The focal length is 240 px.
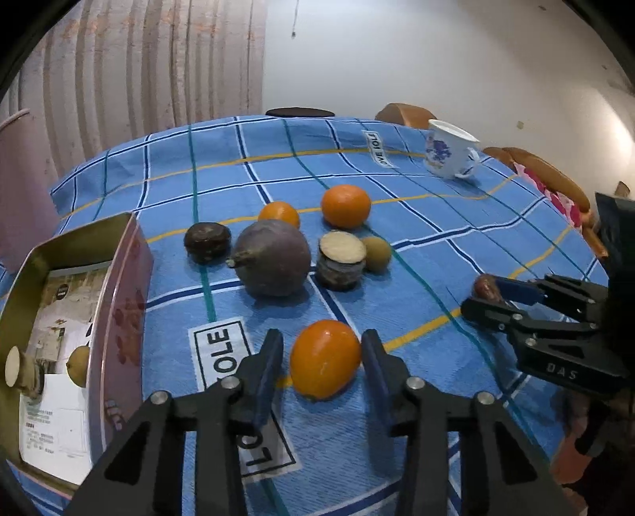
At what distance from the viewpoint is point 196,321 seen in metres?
0.140

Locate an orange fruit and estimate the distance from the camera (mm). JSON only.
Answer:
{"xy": [324, 359], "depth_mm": 104}

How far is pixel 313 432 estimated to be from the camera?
0.101m

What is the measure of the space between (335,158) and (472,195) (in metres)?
0.246

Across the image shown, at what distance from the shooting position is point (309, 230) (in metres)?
0.220

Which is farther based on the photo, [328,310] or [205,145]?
[205,145]

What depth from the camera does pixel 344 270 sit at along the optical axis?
15.8cm

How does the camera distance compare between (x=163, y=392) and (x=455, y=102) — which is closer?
(x=163, y=392)

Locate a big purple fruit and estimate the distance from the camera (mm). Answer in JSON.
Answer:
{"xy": [272, 258], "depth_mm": 135}

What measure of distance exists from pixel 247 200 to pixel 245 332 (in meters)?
0.163

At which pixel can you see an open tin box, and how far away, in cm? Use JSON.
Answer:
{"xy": [119, 278], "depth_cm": 11.0}

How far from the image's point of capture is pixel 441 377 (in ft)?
0.414

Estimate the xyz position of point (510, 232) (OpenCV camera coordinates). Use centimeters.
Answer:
(28.2, -6.2, 27.7)

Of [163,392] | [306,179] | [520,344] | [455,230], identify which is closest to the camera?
[163,392]

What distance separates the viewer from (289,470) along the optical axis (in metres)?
0.086

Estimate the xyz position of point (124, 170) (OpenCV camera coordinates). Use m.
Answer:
(-0.303, -0.159, 0.261)

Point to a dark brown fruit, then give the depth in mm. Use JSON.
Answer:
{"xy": [207, 242], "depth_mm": 167}

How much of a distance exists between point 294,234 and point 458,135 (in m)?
0.422

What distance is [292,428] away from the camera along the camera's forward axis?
102 millimetres

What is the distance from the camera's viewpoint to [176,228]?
20.6cm

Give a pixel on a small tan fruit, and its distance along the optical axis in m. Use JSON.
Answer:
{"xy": [377, 254], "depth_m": 0.180}

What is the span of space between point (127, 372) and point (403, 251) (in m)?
0.226
